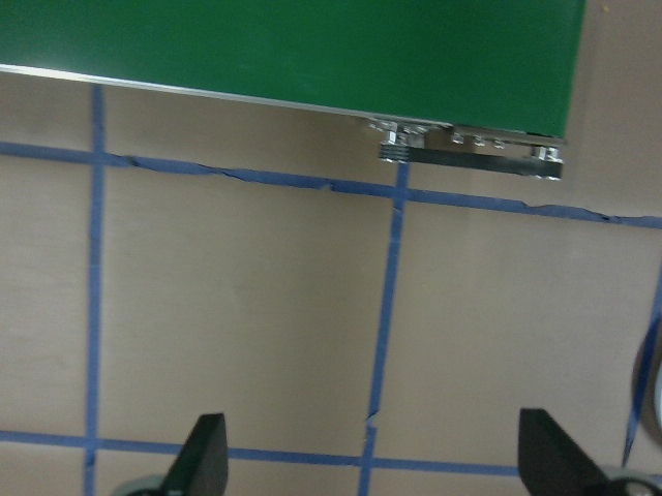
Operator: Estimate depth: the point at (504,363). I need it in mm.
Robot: Depth: 421 millimetres.
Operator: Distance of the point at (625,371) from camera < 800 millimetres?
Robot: Yes.
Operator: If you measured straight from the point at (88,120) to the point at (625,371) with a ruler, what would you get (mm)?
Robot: Around 502 millimetres.
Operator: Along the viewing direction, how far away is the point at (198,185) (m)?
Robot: I'd estimate 0.383 metres.
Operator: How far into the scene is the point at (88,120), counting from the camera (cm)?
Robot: 37.0 centimetres from the camera.
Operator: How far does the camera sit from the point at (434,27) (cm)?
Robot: Roughly 30.9 centimetres.
